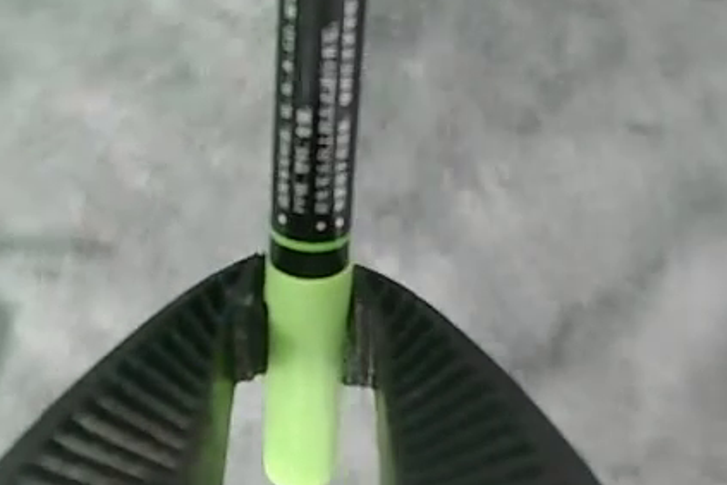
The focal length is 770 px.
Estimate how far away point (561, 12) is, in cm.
12.6
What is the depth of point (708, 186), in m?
0.142
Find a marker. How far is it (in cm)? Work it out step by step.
Position in the image: (320, 62)
Opposite edges: (274, 118), (357, 122)
Span in pixels = sqrt((357 - 274)^2 + (122 - 118)^2) = 83 px
True span: about 1.1 cm
Depth = focal length * true span / span in pixels = 770 * 1.1 / 83 = 10.2 cm
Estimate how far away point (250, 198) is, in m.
0.146
